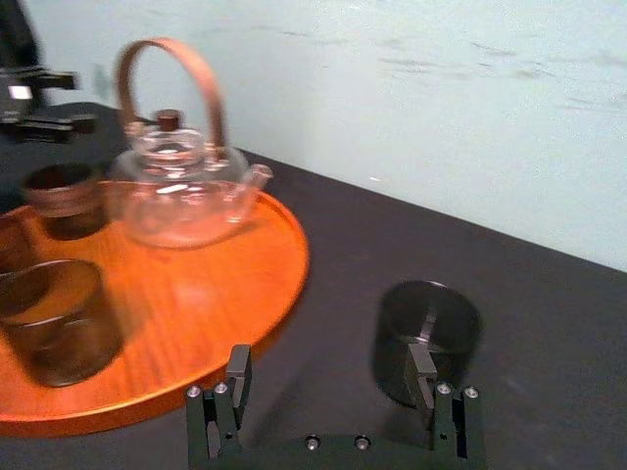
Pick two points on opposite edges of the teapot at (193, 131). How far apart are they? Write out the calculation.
Real span ≈ 17.3 cm
Endpoints: (186, 246), (199, 55)
Apparent span = sqrt((199 - 186)^2 + (246 - 55)^2) = 191 px
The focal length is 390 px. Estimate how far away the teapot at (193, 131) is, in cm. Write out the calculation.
Depth = focal length * real span / apparent span = 390 * 17.3 / 191 = 35.3 cm
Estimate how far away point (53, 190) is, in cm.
36.5
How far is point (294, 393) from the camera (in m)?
0.262
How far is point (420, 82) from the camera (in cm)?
42.3
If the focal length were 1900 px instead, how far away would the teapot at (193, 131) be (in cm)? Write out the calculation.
Depth = focal length * real span / apparent span = 1900 * 17.3 / 191 = 172.1 cm
